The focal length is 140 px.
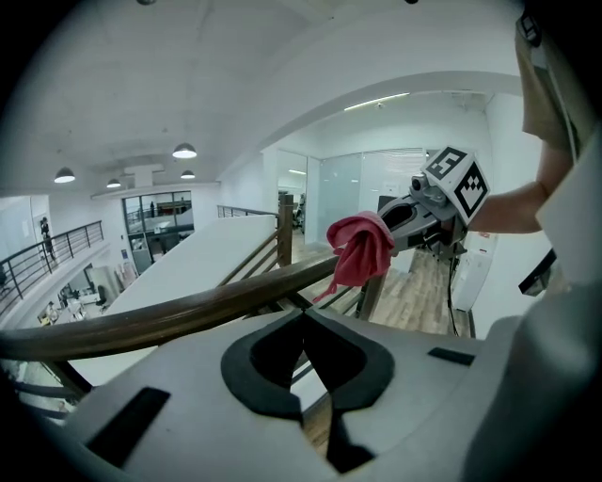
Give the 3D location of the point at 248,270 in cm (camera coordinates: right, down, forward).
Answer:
(-75.8, 43.5, 194.7)

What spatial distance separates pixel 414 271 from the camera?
2.542 meters

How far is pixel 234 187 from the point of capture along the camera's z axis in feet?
14.490

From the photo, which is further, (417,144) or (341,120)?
(341,120)

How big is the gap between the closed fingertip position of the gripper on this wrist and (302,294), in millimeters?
1943

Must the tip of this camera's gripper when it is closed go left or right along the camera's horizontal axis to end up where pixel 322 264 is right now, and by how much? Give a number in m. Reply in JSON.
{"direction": "right", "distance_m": 0.060}

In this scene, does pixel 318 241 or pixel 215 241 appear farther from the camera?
pixel 318 241

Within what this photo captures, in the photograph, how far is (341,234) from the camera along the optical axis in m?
0.198

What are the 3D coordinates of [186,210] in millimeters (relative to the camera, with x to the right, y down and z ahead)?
(-5697, -1483, 5872)

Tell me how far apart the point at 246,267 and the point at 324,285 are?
119.0 cm

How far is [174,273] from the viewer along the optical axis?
133.8cm

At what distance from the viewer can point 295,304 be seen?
6.387 feet

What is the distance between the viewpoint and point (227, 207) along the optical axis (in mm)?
4762

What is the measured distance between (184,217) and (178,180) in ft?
6.256

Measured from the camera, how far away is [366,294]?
93.6 cm

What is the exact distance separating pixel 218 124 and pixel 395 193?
15.666 feet

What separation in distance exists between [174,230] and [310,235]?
22.172ft

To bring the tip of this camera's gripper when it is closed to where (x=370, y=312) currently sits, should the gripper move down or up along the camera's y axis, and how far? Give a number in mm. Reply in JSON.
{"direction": "down", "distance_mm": 601}

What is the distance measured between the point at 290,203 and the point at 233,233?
87.9cm

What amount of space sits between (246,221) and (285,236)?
609mm

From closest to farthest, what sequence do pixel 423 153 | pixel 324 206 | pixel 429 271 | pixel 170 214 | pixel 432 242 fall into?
pixel 432 242 → pixel 423 153 → pixel 429 271 → pixel 324 206 → pixel 170 214

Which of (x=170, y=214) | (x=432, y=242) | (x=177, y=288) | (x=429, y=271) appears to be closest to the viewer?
(x=432, y=242)

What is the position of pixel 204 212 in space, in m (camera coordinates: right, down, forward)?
(-4.829, -1.394, 6.230)

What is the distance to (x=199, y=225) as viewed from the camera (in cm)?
625.0

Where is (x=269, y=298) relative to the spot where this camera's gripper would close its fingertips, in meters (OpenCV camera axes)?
(-0.091, 0.097, 0.235)

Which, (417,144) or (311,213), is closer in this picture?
(417,144)

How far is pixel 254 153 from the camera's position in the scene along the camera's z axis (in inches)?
105.87
